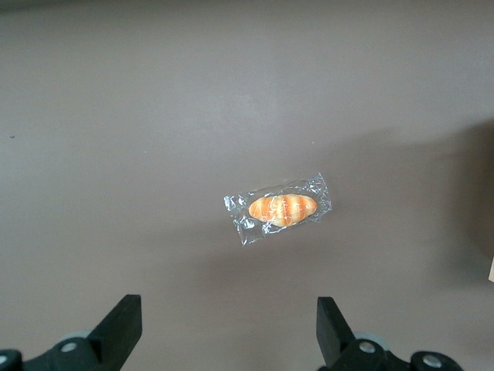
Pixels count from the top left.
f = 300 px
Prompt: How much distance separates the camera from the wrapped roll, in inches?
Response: 23.3 in

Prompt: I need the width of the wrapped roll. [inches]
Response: 2.6 in

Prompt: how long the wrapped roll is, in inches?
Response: 5.4 in

